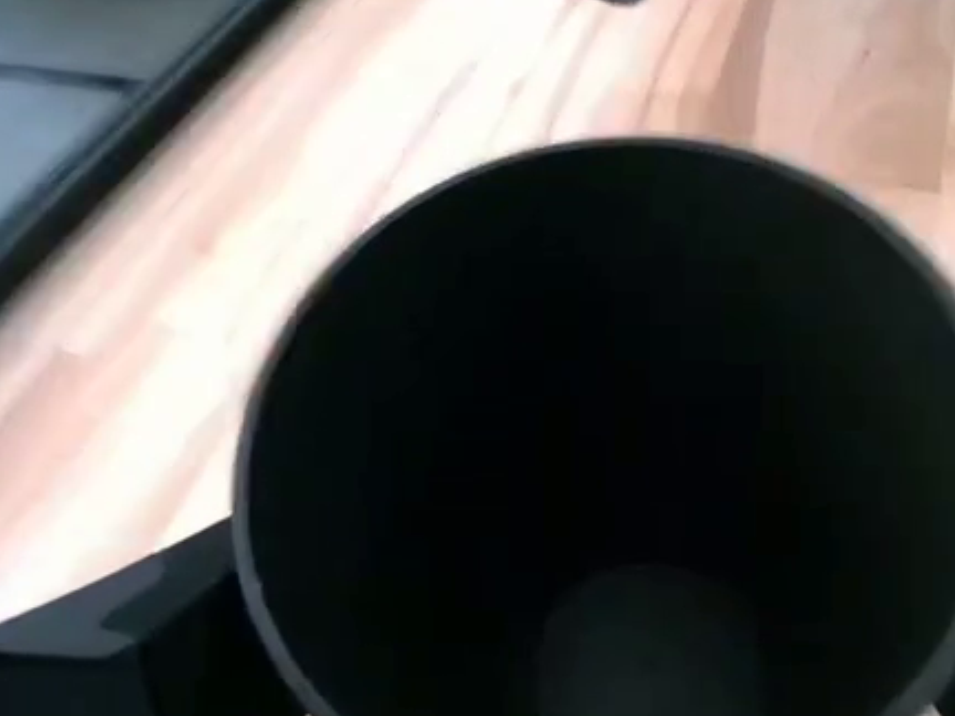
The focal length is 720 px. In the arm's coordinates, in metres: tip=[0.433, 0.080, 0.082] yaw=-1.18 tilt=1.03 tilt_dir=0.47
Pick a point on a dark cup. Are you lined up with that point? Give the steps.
Dark cup: at (624, 500)
Where the gripper would land if lowered vertically: (636, 651)
Error right in the image ≈ 0.001 m
Error up in the image ≈ 0.022 m
Image right, in the arm's axes = (cos(yaw), sin(yaw)) = (cos(-1.18), sin(-1.18)) = (0.381, -0.925)
Image up, in the arm's axes = (-sin(yaw), cos(yaw)) = (0.925, 0.381)
Move = error right * image right + error up * image up = 0.001 * (0.381, -0.925) + 0.022 * (0.925, 0.381) = (0.021, 0.007) m
New position = tip + move = (0.433, 0.080) + (0.021, 0.007) = (0.454, 0.087) m
Distance to move = sqrt(0.021^2 + 0.007^2) = 0.022 m
Lined up (within 0.02 m)? 0.022 >= 0.02, so no
